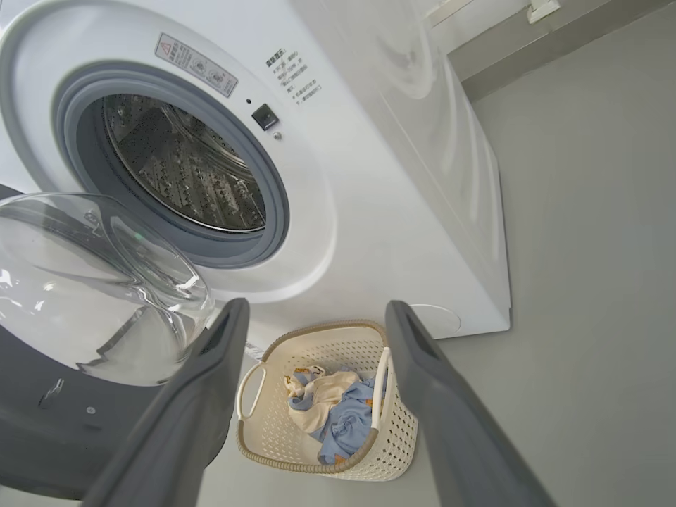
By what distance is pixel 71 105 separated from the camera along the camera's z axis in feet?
1.283

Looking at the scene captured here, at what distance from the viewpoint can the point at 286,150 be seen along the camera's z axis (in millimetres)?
377

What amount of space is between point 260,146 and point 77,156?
0.895 ft

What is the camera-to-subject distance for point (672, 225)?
50.4 cm

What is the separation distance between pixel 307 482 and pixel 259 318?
0.288m

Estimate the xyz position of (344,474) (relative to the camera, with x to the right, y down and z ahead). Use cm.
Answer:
(0.8, 27.0, 42.5)

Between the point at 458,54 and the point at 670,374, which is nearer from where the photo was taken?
the point at 670,374

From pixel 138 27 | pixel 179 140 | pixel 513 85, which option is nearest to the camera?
pixel 138 27

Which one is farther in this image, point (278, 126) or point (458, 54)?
point (458, 54)

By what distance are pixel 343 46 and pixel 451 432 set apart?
1.068 feet

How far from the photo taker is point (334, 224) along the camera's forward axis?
1.417ft

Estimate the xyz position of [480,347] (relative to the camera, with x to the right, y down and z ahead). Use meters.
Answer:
(0.219, 0.146, 0.558)

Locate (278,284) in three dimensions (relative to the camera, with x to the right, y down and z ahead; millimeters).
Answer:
(-99, 54, 582)

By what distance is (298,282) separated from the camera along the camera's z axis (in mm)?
559

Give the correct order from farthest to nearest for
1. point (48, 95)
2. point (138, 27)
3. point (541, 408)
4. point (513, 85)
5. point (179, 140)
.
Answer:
point (513, 85), point (179, 140), point (541, 408), point (48, 95), point (138, 27)

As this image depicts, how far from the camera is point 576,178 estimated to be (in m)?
0.658

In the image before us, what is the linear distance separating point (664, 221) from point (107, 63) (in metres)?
0.737

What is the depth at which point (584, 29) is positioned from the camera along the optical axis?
829 millimetres

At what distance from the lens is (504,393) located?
1.619 feet

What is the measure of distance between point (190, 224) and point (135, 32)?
13.29 inches

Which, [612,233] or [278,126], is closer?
[278,126]

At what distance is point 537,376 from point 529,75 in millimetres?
829

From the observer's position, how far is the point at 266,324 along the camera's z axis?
0.673 m
